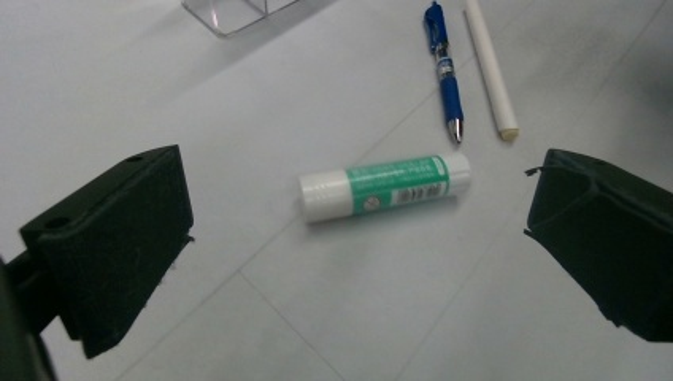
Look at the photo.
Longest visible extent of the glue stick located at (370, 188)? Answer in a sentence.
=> Lengthwise, the glue stick located at (370, 188) comes in at around 9.4 centimeters.
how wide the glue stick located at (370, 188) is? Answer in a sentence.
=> The real width of the glue stick located at (370, 188) is roughly 2.3 centimeters.
